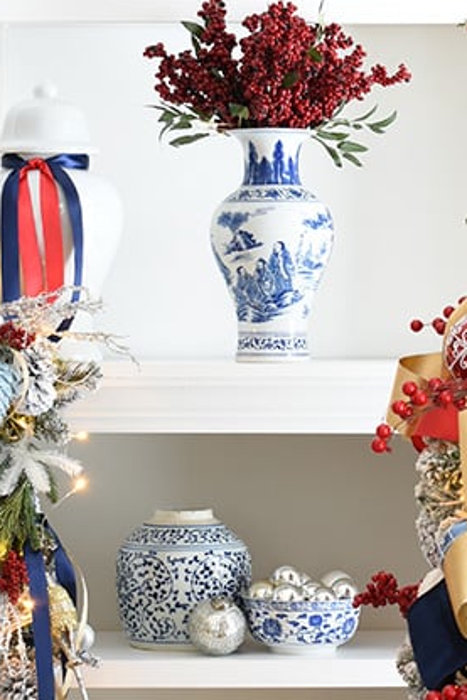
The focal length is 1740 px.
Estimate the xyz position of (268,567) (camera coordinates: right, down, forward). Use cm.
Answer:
(6, 34, 270)

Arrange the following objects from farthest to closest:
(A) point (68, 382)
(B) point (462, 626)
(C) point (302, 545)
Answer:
(C) point (302, 545), (A) point (68, 382), (B) point (462, 626)

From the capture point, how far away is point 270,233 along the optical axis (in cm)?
237

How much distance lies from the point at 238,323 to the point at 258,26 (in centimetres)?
41

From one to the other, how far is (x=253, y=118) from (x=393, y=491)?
0.68 meters

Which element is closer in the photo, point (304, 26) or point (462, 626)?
point (462, 626)

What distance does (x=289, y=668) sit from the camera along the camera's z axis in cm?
236

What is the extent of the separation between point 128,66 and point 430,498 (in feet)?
4.93

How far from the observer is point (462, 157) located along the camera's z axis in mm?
2720

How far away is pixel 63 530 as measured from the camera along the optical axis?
274cm

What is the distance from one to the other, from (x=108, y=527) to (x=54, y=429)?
0.51 m

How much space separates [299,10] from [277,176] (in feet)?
0.95

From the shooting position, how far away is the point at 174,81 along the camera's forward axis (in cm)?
233

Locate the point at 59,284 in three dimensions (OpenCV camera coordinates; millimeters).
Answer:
(-234, -89, 2364)

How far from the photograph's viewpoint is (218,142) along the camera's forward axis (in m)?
2.73

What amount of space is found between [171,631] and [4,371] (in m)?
0.49

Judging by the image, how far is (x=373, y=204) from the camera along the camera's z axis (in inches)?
107

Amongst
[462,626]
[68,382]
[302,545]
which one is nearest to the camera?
[462,626]

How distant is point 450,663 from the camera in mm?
1252

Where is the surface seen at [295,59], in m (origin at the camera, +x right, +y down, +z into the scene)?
(0.08, -0.38, 2.31)

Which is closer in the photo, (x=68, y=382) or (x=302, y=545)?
(x=68, y=382)

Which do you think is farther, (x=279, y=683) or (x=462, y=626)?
(x=279, y=683)

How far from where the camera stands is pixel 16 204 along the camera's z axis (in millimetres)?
2329
